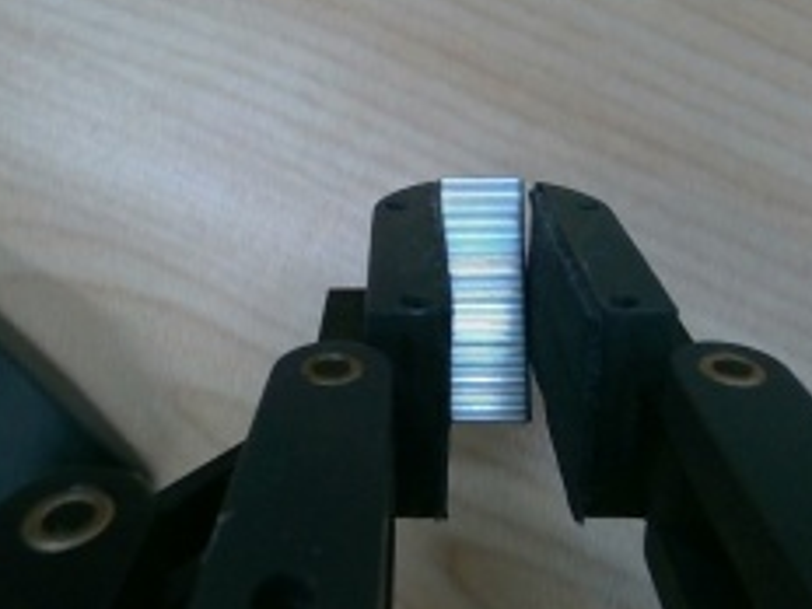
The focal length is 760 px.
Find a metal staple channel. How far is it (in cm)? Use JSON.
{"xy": [477, 201], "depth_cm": 10.8}
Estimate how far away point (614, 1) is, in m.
0.150
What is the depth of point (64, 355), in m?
0.129
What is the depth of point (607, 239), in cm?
8.8
